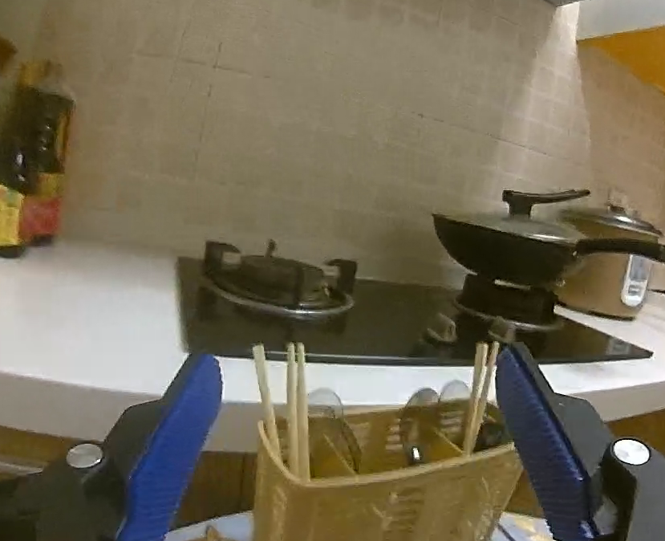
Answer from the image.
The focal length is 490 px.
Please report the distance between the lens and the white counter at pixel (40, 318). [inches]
16.8 inches.
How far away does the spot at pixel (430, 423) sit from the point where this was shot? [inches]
13.8 inches.
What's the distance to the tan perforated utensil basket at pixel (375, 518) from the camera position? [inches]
10.2 inches.
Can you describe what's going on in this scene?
A gripper is positioned around a tan utensil holder with chopsticks and spoons in it, in front of a kitchen counter. Behind it are a black gas stove with a covered pan, a rice-cooker-like appliance on the right and dark bottles on the left, all against a tiled wall.
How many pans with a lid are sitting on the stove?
One pan.
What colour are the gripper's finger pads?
The gripper's finger pads are blue.
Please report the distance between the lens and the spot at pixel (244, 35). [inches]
33.2 inches.
